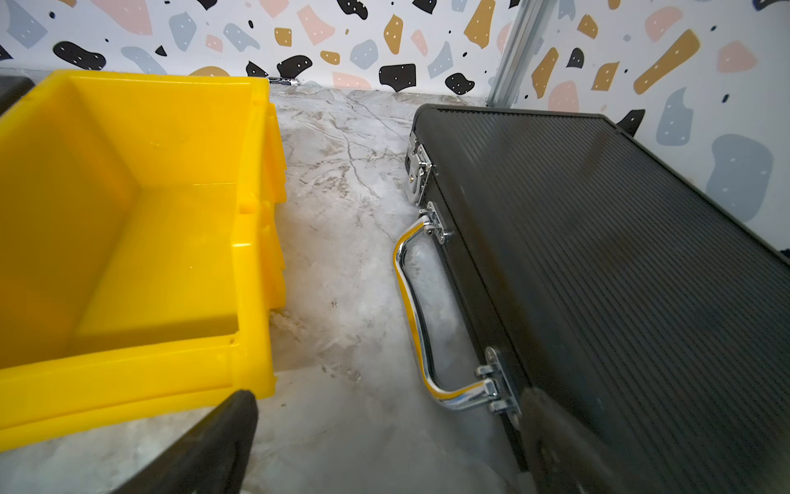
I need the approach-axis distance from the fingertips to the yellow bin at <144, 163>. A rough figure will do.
~14cm

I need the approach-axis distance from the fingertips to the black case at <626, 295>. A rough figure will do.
~5cm

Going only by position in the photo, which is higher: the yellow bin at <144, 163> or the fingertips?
the yellow bin at <144, 163>

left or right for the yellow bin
left

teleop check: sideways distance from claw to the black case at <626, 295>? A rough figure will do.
right: 11cm

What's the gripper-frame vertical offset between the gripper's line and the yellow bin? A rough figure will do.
up: 5cm

